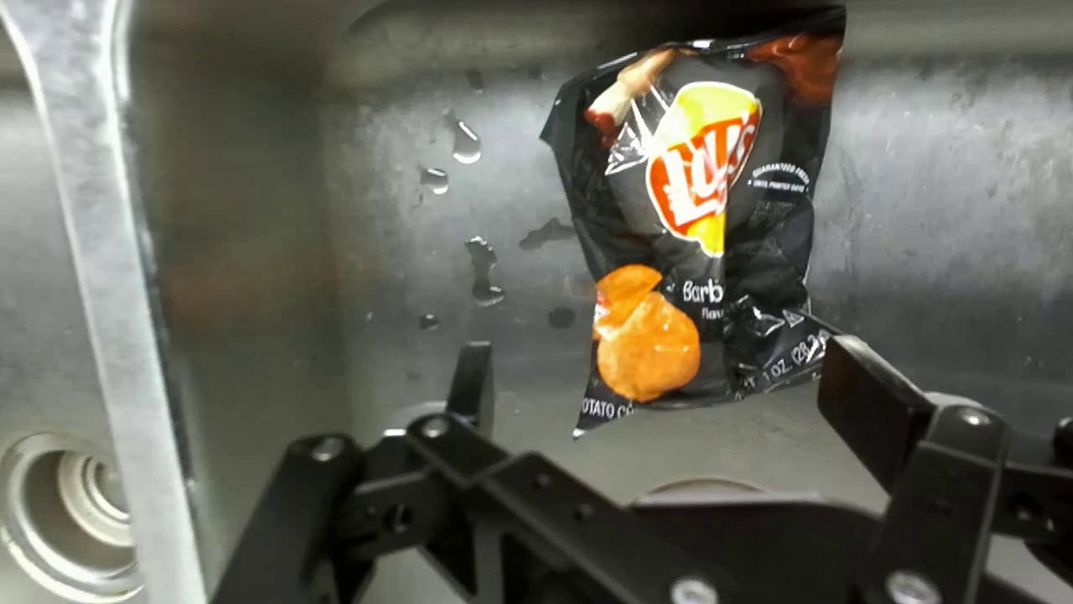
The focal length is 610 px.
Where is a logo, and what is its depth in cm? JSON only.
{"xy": [709, 124], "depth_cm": 21.6}
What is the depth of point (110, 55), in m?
0.161
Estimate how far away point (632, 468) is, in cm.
30.5
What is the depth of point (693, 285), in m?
0.225
